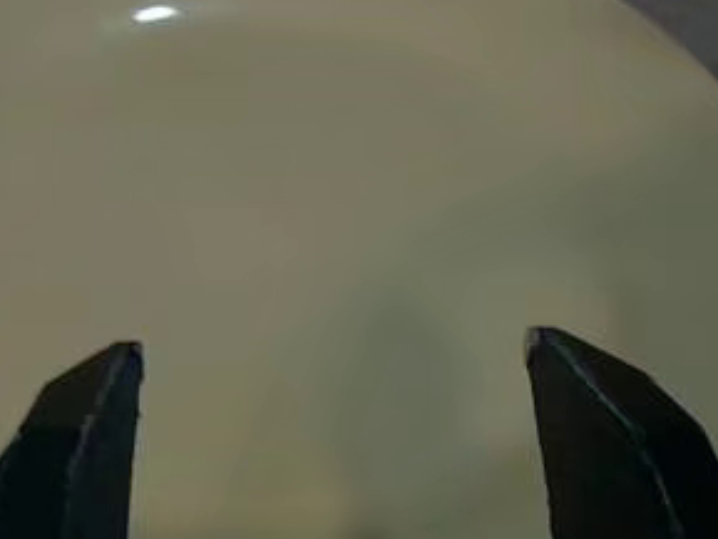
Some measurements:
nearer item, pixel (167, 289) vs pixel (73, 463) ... pixel (73, 463)
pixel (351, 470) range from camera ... 0.173 meters
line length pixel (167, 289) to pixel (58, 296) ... 0.021 meters
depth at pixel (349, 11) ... 0.241 meters
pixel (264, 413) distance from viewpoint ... 0.180 meters
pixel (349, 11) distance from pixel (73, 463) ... 0.180 meters
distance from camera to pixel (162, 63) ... 0.233 meters
